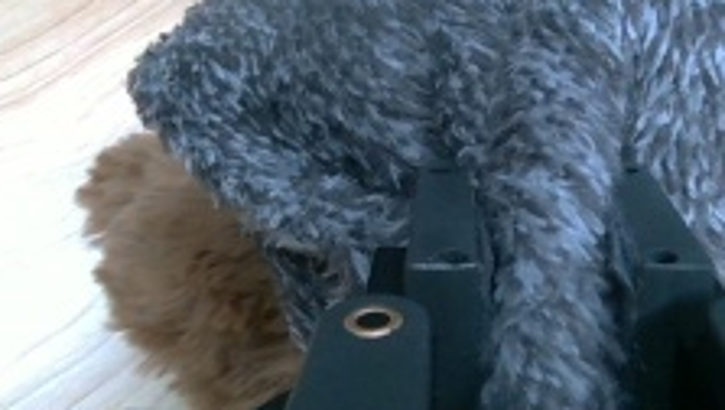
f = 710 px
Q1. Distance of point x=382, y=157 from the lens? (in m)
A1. 0.113 metres

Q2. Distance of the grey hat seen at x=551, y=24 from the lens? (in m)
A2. 0.100 metres

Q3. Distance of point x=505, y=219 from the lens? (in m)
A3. 0.088 metres

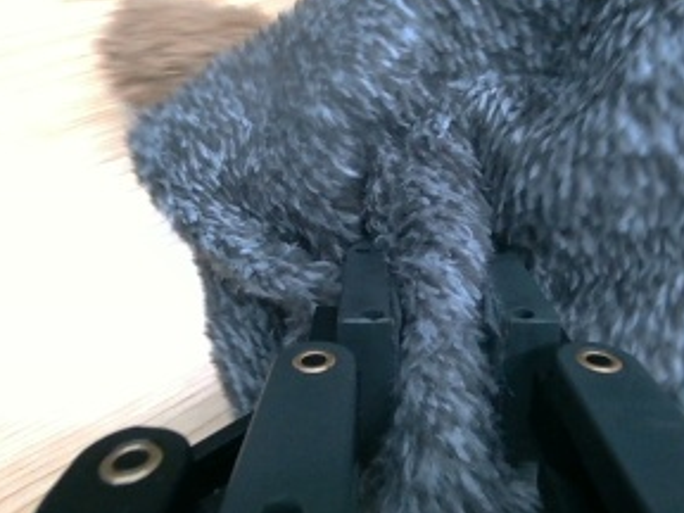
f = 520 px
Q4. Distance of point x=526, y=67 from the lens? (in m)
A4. 0.111 metres

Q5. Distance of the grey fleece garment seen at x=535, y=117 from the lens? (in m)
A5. 0.102 metres

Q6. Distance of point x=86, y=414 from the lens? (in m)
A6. 0.189 metres

